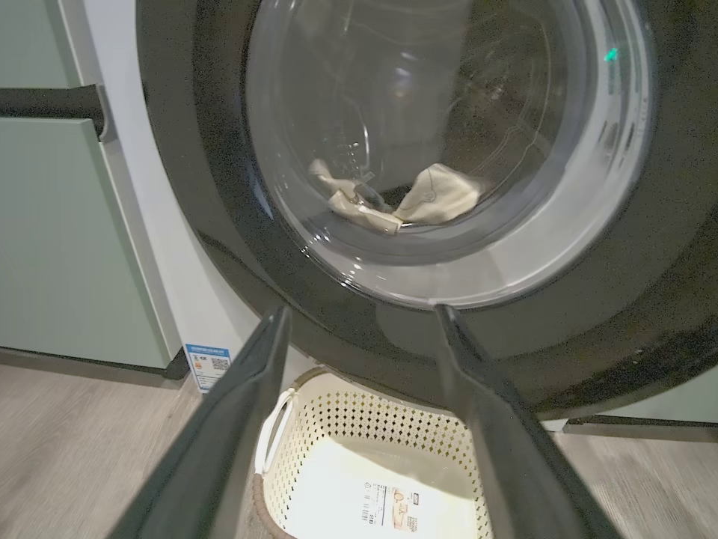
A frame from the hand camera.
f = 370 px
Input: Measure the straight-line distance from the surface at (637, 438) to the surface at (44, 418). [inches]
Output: Roughly 39.6 in in a straight line.
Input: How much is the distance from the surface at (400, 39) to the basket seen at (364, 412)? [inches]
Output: Roughly 18.8 in in a straight line.
